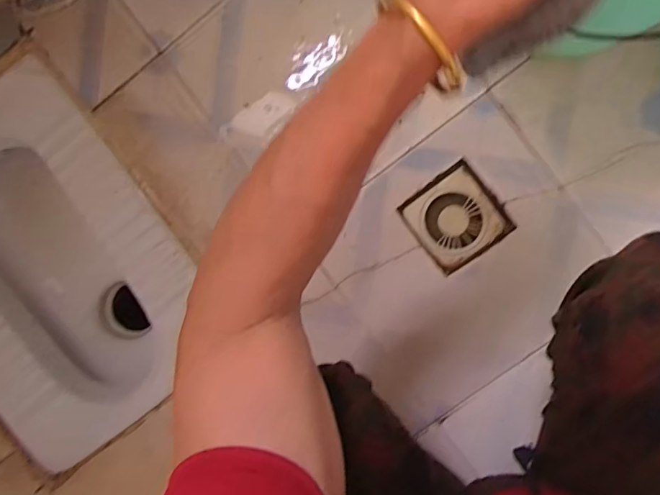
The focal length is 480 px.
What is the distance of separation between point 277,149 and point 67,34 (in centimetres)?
60.8

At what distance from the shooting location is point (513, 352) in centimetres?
61.0

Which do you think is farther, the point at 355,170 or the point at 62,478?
the point at 62,478

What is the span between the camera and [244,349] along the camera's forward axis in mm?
253

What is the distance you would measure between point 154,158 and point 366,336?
0.375m

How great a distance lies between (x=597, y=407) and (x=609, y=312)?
0.071 meters

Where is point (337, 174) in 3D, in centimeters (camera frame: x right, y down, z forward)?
(0.4, -3.4, 22.5)

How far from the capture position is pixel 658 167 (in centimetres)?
58.7

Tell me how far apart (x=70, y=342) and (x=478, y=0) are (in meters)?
0.728

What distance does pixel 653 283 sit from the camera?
10.46 inches

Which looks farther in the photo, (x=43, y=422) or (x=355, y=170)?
(x=43, y=422)

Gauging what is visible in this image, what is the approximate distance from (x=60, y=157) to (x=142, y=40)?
19.1cm

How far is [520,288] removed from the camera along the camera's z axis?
1.999 ft

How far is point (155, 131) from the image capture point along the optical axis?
65.9 centimetres

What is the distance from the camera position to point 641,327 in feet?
0.906

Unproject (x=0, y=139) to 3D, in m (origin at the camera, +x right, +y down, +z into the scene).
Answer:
(-0.494, -0.162, 0.738)

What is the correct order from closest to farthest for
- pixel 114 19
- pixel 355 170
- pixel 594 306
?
1. pixel 355 170
2. pixel 594 306
3. pixel 114 19

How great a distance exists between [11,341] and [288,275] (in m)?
0.648

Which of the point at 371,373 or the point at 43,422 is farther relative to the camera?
the point at 43,422

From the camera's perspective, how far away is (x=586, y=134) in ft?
1.939

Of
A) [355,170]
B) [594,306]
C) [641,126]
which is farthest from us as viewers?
[641,126]

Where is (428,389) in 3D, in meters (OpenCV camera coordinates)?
(0.130, 0.188, 0.633)

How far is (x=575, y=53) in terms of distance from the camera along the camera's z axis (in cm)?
57.4
